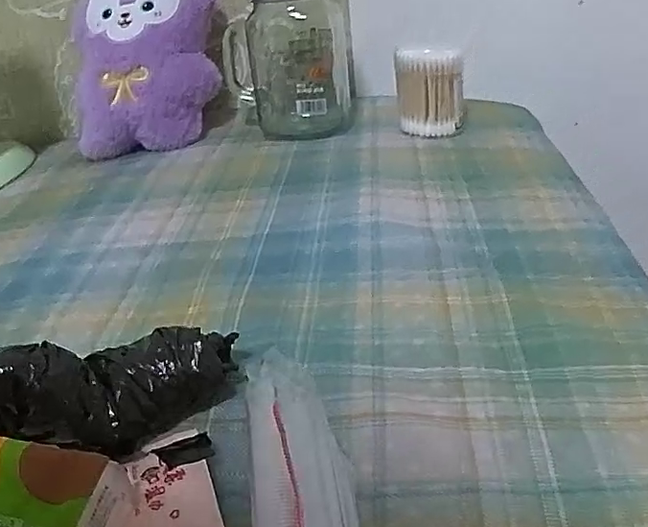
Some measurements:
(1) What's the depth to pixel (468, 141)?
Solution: 18 in.
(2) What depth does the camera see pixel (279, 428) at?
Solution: Close to 5 in.
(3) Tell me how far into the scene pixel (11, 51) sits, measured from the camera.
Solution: Roughly 23 in.
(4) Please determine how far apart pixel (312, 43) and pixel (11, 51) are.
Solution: Around 14 in.
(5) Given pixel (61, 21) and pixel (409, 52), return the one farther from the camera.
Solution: The more distant is pixel (61, 21).
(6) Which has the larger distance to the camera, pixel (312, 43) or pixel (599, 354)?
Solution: The farther one is pixel (312, 43).
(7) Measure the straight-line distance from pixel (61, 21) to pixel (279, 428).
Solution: Around 24 in.
